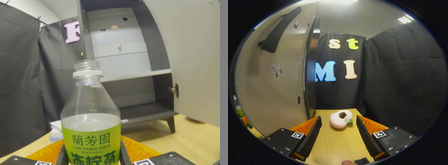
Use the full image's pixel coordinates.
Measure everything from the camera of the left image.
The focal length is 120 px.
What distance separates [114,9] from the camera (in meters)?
0.734

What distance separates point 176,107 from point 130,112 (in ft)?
0.799

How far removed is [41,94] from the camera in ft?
3.228

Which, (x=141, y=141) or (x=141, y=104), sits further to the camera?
(x=141, y=104)

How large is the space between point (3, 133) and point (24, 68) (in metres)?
0.721

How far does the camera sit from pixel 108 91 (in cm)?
71.7

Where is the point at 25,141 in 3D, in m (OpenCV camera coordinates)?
(-0.691, 0.607, 0.651)

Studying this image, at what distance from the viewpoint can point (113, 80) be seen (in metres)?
0.459

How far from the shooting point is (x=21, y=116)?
0.706m

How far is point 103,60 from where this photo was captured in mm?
735

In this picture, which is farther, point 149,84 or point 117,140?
point 149,84

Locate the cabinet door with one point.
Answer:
(199, 55)

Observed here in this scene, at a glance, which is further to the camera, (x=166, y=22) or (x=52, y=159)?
(x=166, y=22)

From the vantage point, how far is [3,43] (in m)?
0.604

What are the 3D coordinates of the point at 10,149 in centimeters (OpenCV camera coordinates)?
(-74.7, 65.0, 47.5)

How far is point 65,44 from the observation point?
3.736 feet

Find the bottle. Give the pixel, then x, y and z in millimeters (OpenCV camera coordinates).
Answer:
(91, 133), at (-13, 48, 84)

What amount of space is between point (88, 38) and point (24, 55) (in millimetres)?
801

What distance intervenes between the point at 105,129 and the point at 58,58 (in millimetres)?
1179
